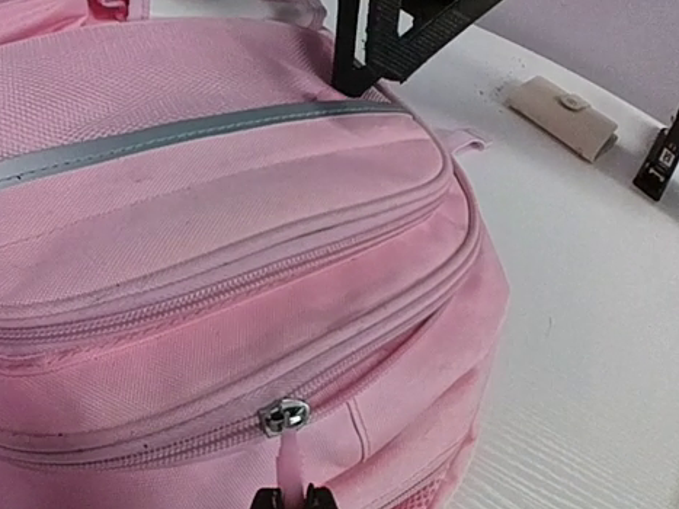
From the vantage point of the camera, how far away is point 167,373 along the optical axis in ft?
0.387

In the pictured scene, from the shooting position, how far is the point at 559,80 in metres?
0.527

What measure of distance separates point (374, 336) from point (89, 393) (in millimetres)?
83

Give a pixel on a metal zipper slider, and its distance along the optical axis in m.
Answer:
[282,416], 0.125 m

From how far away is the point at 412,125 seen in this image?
214 mm

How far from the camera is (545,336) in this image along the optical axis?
1.020 ft

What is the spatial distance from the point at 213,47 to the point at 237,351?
147mm

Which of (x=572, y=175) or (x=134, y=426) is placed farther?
(x=572, y=175)

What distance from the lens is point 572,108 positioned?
0.454 m

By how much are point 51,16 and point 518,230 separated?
0.341 m

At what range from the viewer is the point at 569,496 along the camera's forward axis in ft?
0.804

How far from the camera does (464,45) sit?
1.782 feet

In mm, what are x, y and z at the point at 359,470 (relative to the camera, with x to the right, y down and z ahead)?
(8, 71, 154)

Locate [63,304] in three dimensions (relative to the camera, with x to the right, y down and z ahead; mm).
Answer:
(-69, 13, 110)

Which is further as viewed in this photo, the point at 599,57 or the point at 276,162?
the point at 599,57

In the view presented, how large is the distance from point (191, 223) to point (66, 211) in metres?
0.038

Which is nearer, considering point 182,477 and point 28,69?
point 182,477

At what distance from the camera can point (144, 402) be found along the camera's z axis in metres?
0.112
